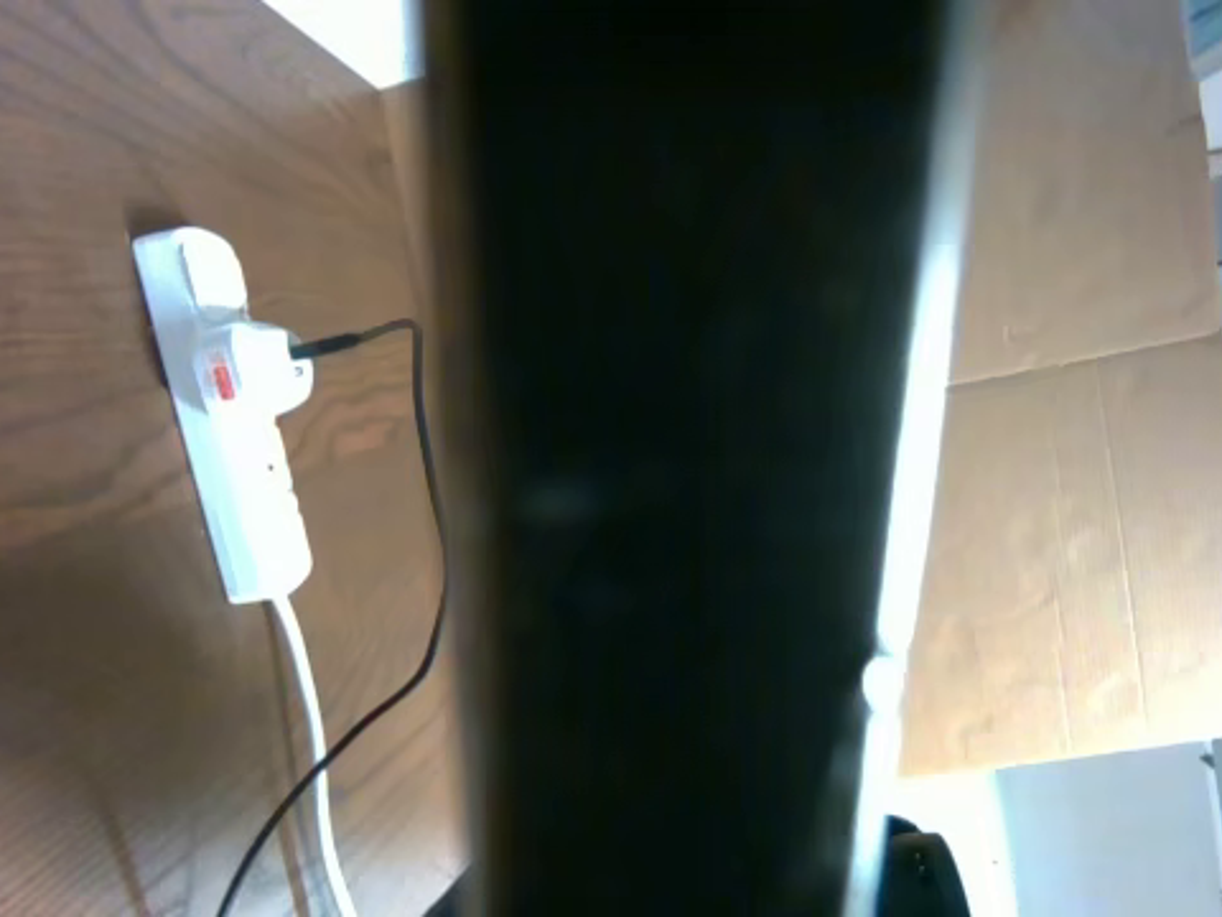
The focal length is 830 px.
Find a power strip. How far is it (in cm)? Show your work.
Pixel: (238, 380)
Opposite edges: (202, 231), (294, 589)
Span in pixels = √((294 − 202)² + (589 − 231)²) = 370 px
Real span ≈ 20.2 cm
Depth = focal length × real span / span in pixels = 830 × 20.2 / 370 = 45.3 cm
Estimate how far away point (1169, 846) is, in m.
3.371
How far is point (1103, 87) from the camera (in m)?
0.752
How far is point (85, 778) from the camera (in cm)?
33.8
